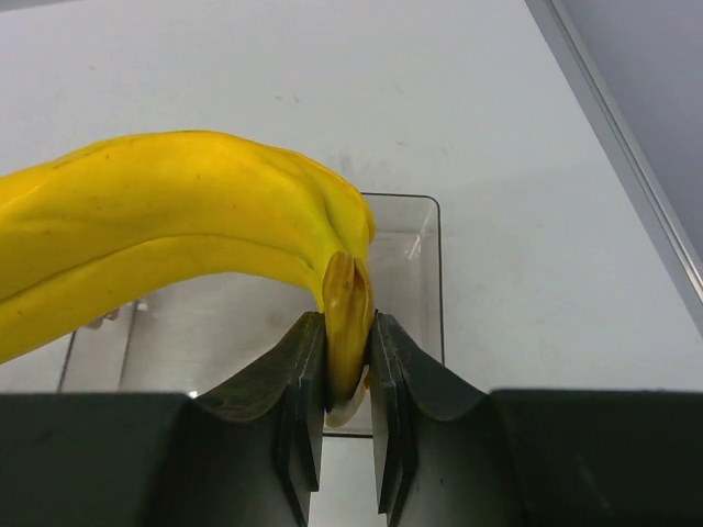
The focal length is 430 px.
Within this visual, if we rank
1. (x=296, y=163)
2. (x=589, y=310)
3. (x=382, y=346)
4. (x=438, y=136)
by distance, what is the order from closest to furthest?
1. (x=382, y=346)
2. (x=296, y=163)
3. (x=589, y=310)
4. (x=438, y=136)

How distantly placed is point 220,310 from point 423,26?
341 millimetres

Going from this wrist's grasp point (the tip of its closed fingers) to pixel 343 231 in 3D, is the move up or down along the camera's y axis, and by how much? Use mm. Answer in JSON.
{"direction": "up", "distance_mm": 30}

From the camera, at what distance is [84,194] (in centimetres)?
15.0

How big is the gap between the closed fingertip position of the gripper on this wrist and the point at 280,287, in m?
0.193

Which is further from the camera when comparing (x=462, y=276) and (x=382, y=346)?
(x=462, y=276)

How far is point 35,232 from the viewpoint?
147 mm

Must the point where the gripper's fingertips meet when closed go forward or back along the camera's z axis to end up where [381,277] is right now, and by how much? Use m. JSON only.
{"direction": "forward", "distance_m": 0.190}

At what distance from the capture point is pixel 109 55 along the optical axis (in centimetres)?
41.0

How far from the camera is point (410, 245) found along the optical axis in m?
0.349

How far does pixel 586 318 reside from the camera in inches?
13.09

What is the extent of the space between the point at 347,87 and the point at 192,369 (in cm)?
28.2

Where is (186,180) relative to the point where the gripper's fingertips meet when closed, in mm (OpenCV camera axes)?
(-56, -48, 6)

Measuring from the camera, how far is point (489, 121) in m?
0.394

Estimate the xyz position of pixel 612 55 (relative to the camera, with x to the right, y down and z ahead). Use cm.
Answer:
(27.0, -21.2, 43.9)

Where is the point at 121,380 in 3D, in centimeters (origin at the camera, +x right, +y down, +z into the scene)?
(-16.4, 8.5, 30.9)

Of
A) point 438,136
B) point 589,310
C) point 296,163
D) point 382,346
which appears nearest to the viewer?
point 382,346

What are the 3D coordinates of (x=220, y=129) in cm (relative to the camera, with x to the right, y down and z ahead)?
(-11.5, -11.8, 38.3)

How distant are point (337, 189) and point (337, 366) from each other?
7.2cm

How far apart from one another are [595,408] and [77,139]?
44.5 centimetres

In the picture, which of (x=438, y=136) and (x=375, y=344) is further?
(x=438, y=136)

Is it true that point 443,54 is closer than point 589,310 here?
No

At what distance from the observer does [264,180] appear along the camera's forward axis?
15.6 cm

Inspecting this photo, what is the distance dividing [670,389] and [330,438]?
0.253m

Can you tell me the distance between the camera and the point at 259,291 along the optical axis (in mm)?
333

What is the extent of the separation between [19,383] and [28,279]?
0.213m

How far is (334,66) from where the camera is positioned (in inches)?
16.22
